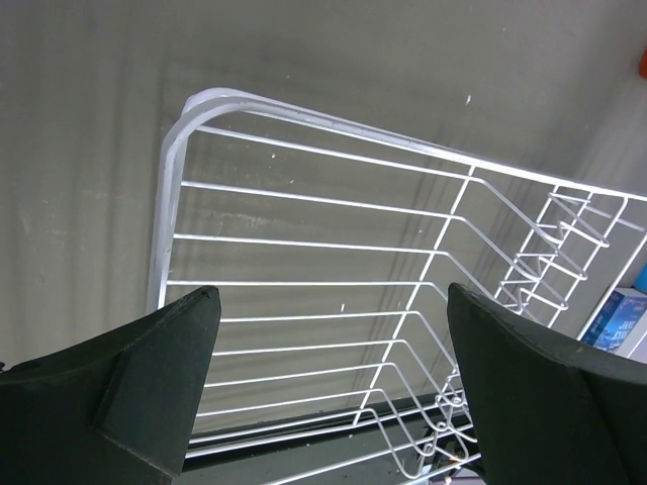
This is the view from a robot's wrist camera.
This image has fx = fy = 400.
What's the range from the camera to the surface at (x=161, y=102)?
a) 10.2 centimeters b) 36.2 centimeters c) 5.4 centimeters d) 19.2 centimeters
d
What distance is the surface at (x=123, y=150) from the camera at?
a) 28.9 centimeters b) 19.3 centimeters
b
Is the surface at (x=560, y=432) less than 4.9 centimeters from the camera?
a) Yes b) No
b
What's the depth of the surface at (x=184, y=239) in this frame?
a) 47.7 centimeters b) 23.0 centimeters
b
How far apart, point to point, are the surface at (x=161, y=102) and the surface at (x=512, y=107)?
a) 26.0 centimeters b) 51.1 centimeters c) 13.2 centimeters
a
camera-to-surface at (x=512, y=107) minus camera-to-surface at (x=589, y=446)?
a) 36.1 centimeters b) 24.6 centimeters
b
